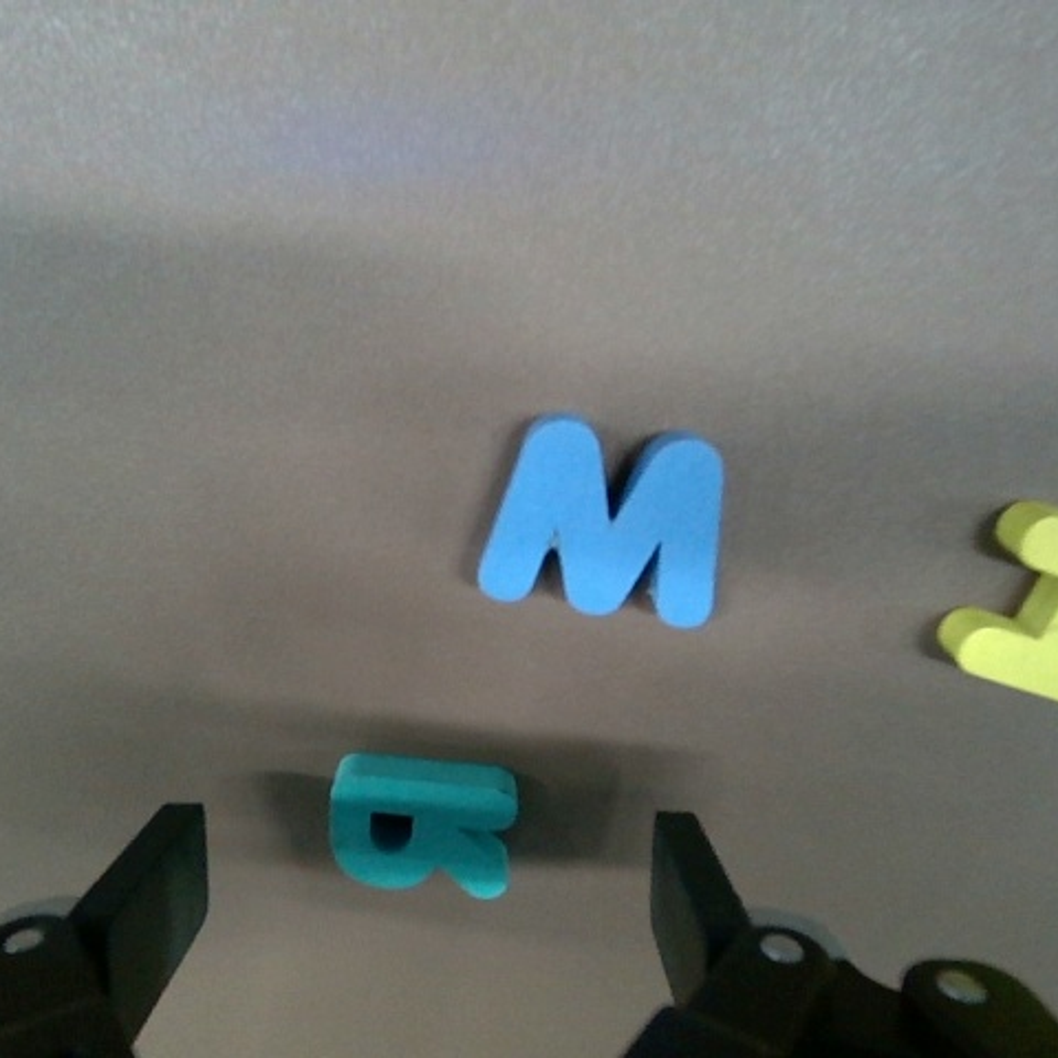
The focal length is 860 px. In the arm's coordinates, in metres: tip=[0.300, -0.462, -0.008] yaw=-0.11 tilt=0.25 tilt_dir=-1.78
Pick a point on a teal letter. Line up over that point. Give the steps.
Teal letter: at (419, 821)
Where the gripper would land: (429, 861)
Error right in the picture ≈ -0.001 m
Error up in the picture ≈ 0.012 m
Picture right, in the arm's axes = (cos(yaw), sin(yaw)) = (cos(-0.11), sin(-0.11)) = (0.994, -0.110)
Picture up, in the arm's axes = (-sin(yaw), cos(yaw)) = (0.110, 0.994)
Move = error right * picture right + error up * picture up = -0.001 * (0.994, -0.110) + 0.012 * (0.110, 0.994) = (0.000, 0.012) m
Target = tip + move = (0.300, -0.462) + (0.000, 0.012) = (0.300, -0.450) m
Length of the move = sqrt(0.000^2 + 0.012^2) = 0.012 m
Lined up already (within 0.02 m)? 0.012 < 0.02, so yes
